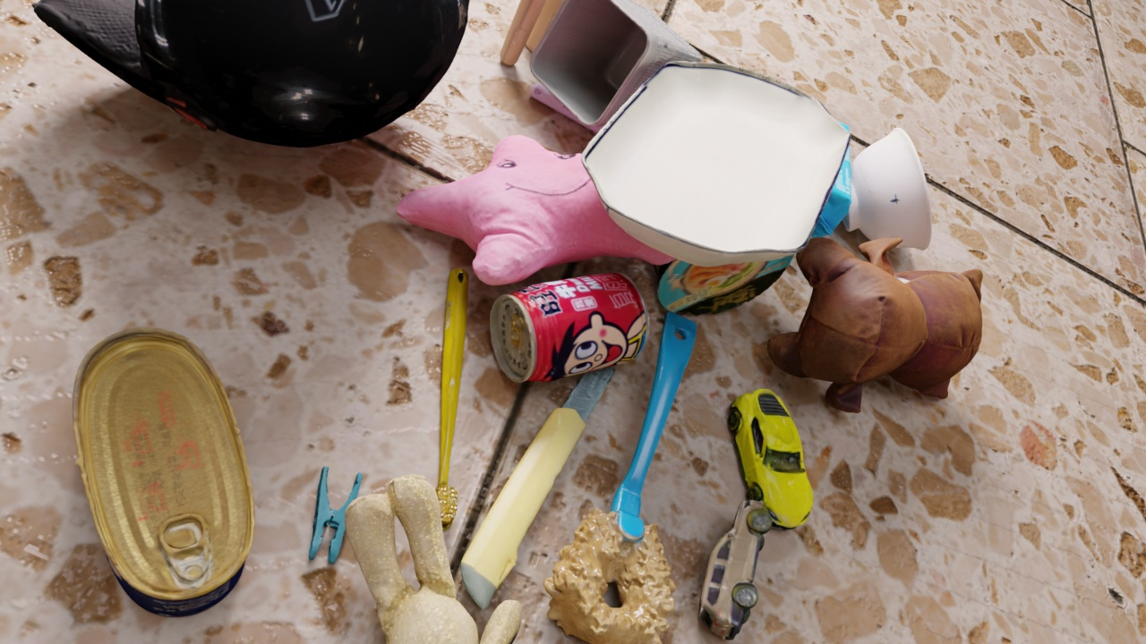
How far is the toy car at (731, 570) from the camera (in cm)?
53.5
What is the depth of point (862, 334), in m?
0.604
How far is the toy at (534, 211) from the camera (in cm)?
60.8
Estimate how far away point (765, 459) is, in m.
0.586
